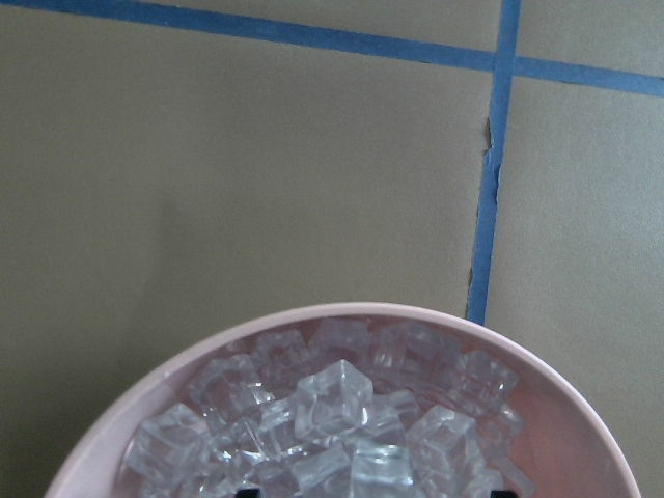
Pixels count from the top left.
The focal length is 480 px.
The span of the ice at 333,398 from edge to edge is 3.0 centimetres.
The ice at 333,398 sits 17.0 centimetres from the camera.
